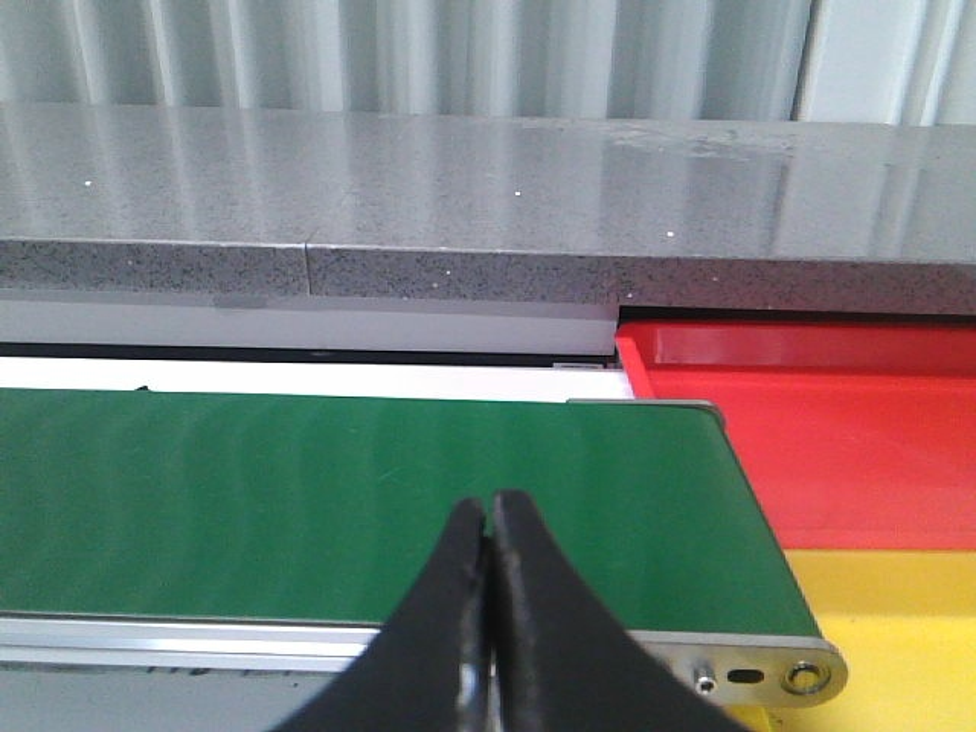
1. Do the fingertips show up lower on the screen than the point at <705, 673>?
No.
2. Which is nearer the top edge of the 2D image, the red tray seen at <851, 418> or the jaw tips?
The red tray seen at <851, 418>.
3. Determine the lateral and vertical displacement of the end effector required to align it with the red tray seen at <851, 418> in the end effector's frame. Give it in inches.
9.4 right; 5.6 down
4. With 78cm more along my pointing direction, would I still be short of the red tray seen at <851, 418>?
No.
